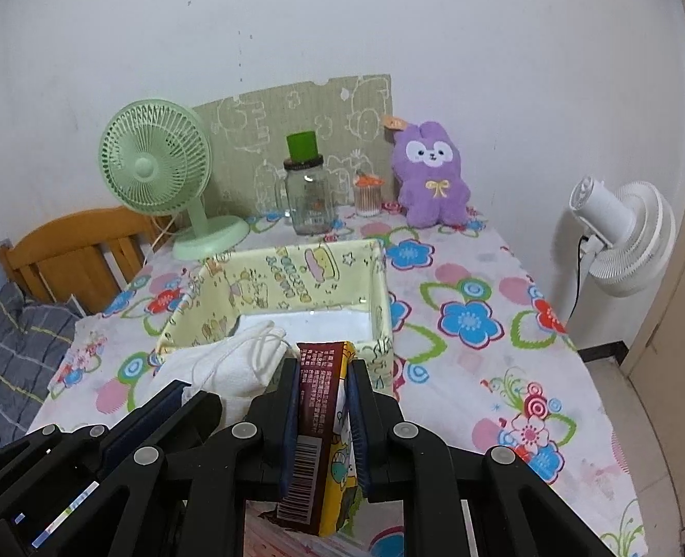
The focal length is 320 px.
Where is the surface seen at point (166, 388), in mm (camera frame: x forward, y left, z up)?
(112, 72, -45)

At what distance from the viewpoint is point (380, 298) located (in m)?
0.254

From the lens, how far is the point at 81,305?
82.1 cm

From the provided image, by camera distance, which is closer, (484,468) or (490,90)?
(484,468)

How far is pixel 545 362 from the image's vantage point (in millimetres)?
283

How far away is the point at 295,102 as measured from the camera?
57.3cm

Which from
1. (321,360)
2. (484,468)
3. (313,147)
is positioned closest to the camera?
(484,468)

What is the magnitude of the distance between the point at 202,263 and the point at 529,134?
751mm

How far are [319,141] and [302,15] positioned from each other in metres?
0.280

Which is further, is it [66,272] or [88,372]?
[66,272]

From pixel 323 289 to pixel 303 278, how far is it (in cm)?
2.6

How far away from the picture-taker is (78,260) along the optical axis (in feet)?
2.428

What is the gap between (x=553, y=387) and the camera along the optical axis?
0.841ft

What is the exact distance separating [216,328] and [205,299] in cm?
3.6

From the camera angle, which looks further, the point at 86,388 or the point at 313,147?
the point at 313,147

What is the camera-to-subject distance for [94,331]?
0.408m

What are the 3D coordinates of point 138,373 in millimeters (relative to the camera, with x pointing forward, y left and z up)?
(331, 259, -119)

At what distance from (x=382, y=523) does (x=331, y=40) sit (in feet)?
2.370

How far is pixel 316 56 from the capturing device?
51.6cm

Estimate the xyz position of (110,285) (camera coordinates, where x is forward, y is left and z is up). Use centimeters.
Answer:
(80.1, 72.2, -1.7)

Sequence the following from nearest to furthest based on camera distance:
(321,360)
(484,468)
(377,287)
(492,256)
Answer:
1. (484,468)
2. (321,360)
3. (377,287)
4. (492,256)

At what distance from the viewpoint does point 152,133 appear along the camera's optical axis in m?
0.389

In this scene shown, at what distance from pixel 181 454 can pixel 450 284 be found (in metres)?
0.398
